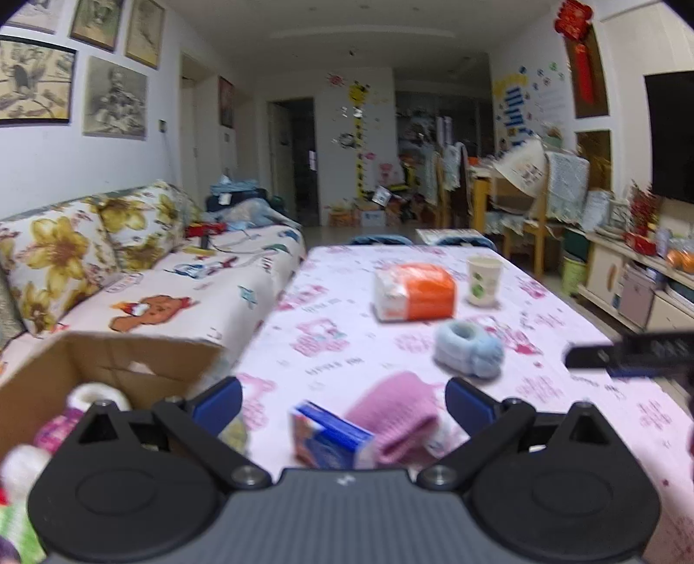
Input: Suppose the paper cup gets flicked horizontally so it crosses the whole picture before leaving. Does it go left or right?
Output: Left
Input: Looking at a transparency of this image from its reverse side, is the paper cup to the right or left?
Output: Left
